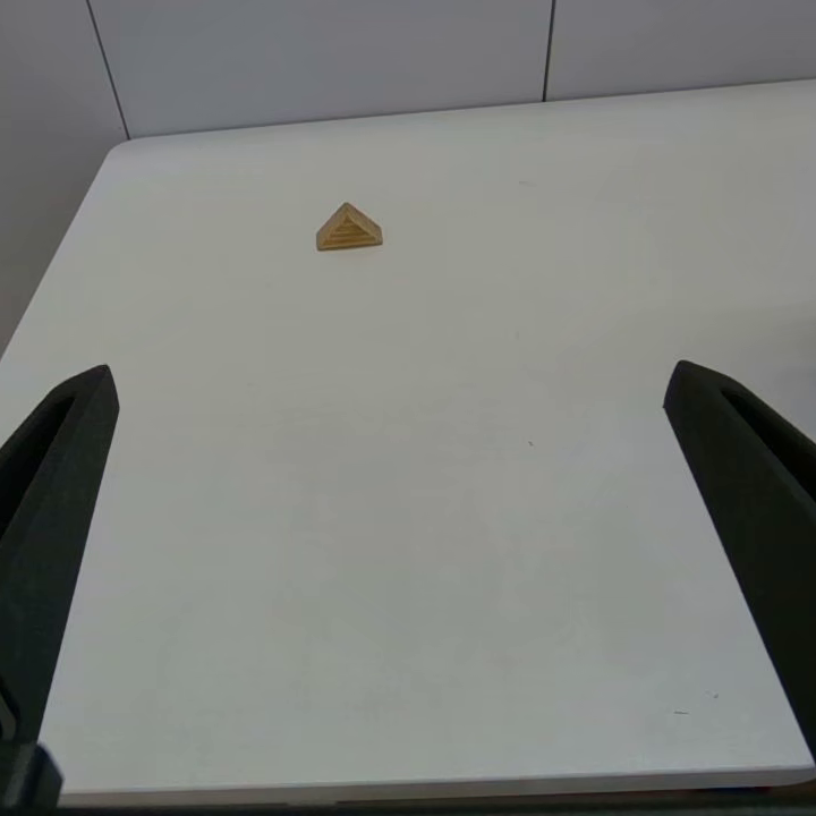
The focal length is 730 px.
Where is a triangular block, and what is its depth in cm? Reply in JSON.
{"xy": [350, 230], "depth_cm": 52.5}
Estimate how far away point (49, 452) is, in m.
0.093
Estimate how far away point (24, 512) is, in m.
0.082
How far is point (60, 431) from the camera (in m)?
0.096
